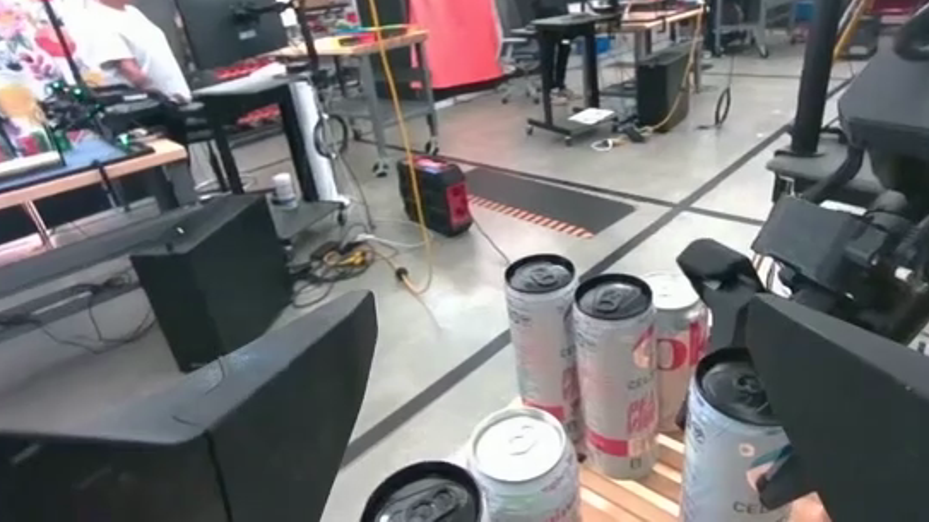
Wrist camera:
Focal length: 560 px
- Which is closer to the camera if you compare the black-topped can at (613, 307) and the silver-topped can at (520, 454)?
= silver-topped can
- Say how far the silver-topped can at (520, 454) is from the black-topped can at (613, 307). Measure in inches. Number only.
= 4.5
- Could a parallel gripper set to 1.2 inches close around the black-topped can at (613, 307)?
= No.
